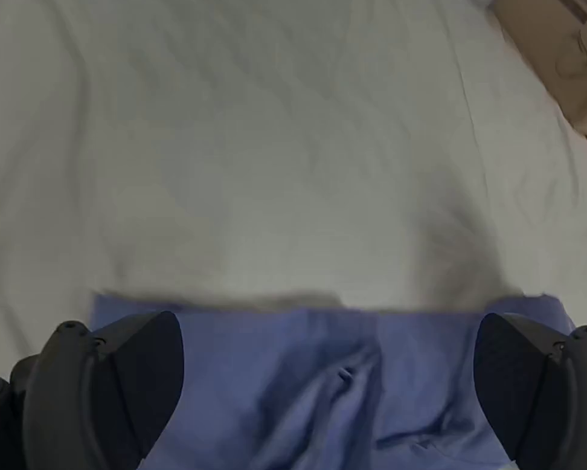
Operator: what's the real distance the spot at x=72, y=187 to the spot at x=208, y=368
Answer in millimeters. Roughly is fine.
Robot: Estimated: 172 mm.
Operator: Depth estimate for the shirt seen at x=315, y=406, please. Answer in millimeters. Roughly is fine.
Robot: It's about 220 mm away.
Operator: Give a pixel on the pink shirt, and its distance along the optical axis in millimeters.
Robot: No pink shirt in view, so I can't say.
